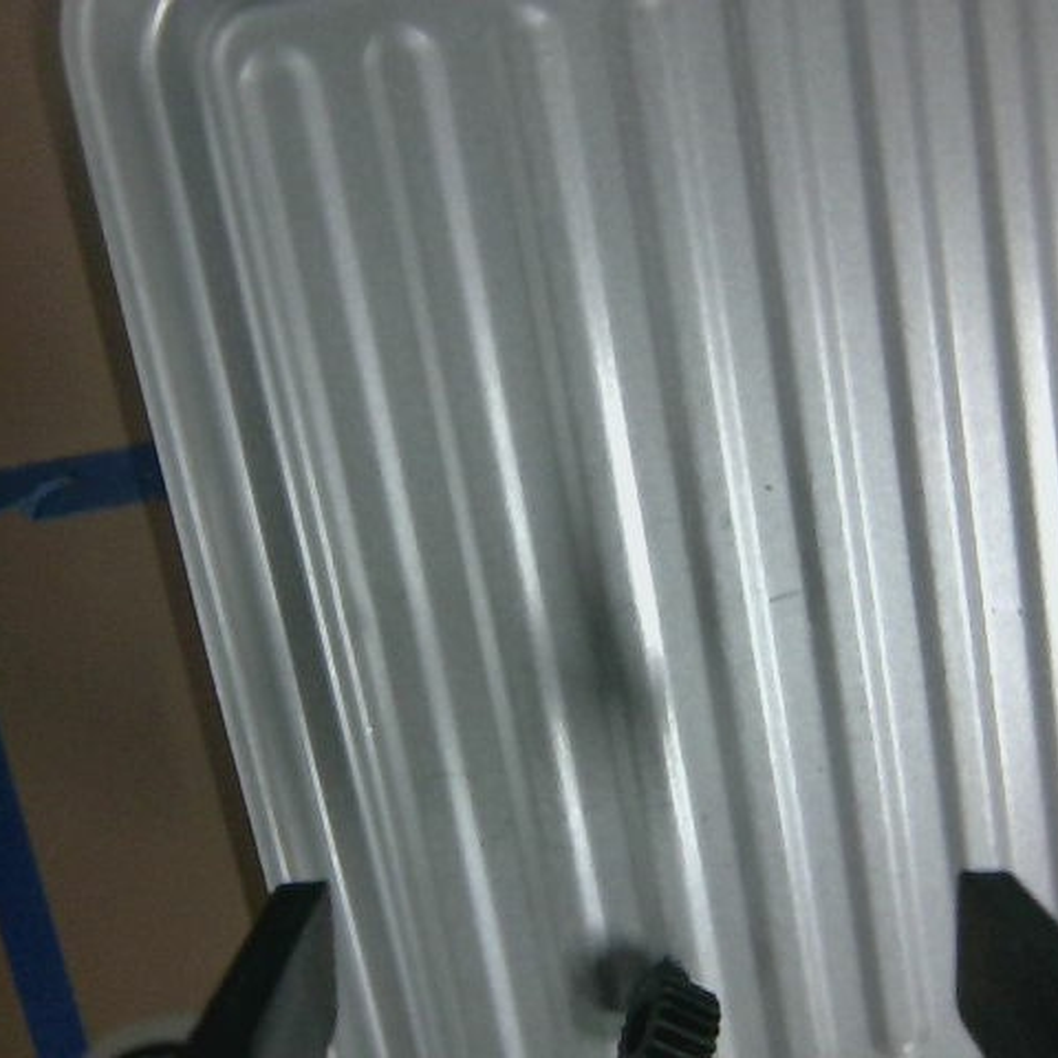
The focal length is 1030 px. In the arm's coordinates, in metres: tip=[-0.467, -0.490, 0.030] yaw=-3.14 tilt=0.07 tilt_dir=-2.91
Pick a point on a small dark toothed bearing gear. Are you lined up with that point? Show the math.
Small dark toothed bearing gear: pixel (673, 1015)
Where the gripper would land: (613, 820)
Error right in the image: about 0.010 m
Error up in the image: about -0.036 m
Image right, in the arm's axes = (cos(yaw), sin(yaw)) = (cos(-3.14), sin(-3.14)) = (-1.000, -0.002)
Image up, in the arm's axes = (-sin(yaw), cos(yaw)) = (0.002, -1.000)
Move = error right * image right + error up * image up = 0.010 * (-1.000, -0.002) + (-0.036) * (0.002, -1.000) = (-0.010, 0.036) m
New position = tip + move = (-0.467, -0.490) + (-0.010, 0.036) = (-0.477, -0.454) m
Distance to move = sqrt((-0.010)^2 + 0.036^2) = 0.037 m
Lined up (within 0.02 m)? 0.037 >= 0.02, so no
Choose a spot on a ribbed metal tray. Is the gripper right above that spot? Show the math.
Ribbed metal tray: pixel (686, 402)
Where the gripper would land: (613, 820)
Error right in the image: about 0.014 m
Error up in the image: about 0.078 m
Image right, in the arm's axes = (cos(yaw), sin(yaw)) = (cos(-3.14), sin(-3.14)) = (-1.000, -0.002)
Image up, in the arm's axes = (-sin(yaw), cos(yaw)) = (0.002, -1.000)
Move = error right * image right + error up * image up = 0.014 * (-1.000, -0.002) + 0.078 * (0.002, -1.000) = (-0.014, -0.078) m
New position = tip + move = (-0.467, -0.490) + (-0.014, -0.078) = (-0.481, -0.568) m
Distance to move = sqrt((-0.014)^2 + (-0.078)^2) = 0.079 m
Lined up (within 0.02 m)? 0.079 >= 0.02, so no
